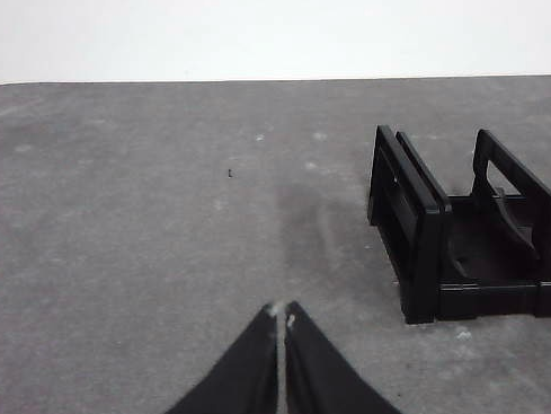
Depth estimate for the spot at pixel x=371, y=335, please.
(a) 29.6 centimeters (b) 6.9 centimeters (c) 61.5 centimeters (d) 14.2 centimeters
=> (a)
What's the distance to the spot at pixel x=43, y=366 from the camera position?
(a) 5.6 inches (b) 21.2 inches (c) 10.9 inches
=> (c)
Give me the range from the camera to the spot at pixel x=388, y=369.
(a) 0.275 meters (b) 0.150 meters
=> (a)
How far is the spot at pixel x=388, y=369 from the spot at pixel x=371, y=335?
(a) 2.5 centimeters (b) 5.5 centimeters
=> (a)
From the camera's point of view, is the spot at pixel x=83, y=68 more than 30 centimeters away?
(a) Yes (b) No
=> (a)
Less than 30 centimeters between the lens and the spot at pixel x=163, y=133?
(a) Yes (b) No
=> (b)
